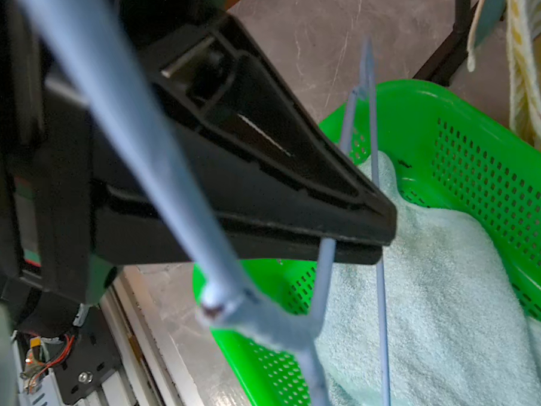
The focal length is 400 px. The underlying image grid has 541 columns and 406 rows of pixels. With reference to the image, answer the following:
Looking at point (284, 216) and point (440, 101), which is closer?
point (284, 216)

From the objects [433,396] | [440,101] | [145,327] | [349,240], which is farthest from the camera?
[145,327]

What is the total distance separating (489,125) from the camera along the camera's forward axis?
29.6cm

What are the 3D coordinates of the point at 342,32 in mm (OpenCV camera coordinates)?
(101, -210, 558)

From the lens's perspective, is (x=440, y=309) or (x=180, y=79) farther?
(x=440, y=309)

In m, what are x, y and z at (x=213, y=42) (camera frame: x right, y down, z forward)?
(-0.015, -0.042, 0.123)

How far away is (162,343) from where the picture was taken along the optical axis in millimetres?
444

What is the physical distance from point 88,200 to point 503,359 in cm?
29.5

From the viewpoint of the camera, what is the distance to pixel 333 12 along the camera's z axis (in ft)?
1.916

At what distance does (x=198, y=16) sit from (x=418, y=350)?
25.3 centimetres

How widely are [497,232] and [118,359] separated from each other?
1.339ft

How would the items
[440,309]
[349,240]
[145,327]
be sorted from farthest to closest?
[145,327], [440,309], [349,240]

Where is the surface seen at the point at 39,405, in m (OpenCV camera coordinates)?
(-0.251, 0.211, 0.465)

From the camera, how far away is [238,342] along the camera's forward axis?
299 mm

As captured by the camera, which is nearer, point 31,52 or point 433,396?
point 31,52

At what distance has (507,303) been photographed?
0.290 meters

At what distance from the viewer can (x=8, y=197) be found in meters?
0.113

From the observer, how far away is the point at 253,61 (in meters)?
0.132

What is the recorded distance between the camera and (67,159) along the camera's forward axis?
3.95 inches

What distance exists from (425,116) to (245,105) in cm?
26.1

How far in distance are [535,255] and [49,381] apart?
0.519 metres

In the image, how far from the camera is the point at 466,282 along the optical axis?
1.018 feet

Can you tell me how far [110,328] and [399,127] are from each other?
0.377 metres
